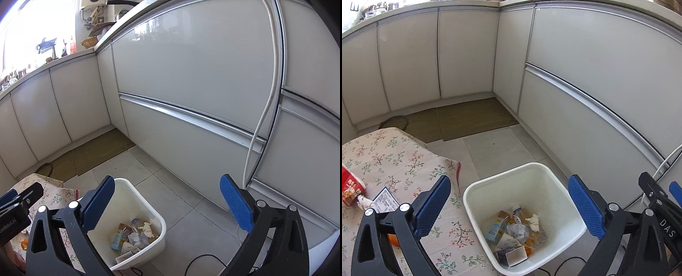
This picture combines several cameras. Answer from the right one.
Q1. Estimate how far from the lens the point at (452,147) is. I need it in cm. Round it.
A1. It's roughly 73 centimeters from the lens.

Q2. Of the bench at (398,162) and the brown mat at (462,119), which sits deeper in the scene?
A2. The more distant is the brown mat.

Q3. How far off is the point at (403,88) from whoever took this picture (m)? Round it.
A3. Close to 0.73 meters.

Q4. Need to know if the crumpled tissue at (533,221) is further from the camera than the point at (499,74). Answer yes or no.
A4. No.

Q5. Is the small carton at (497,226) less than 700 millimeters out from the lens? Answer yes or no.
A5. Yes.

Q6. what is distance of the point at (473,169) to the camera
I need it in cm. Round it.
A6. Estimated at 65 centimeters.

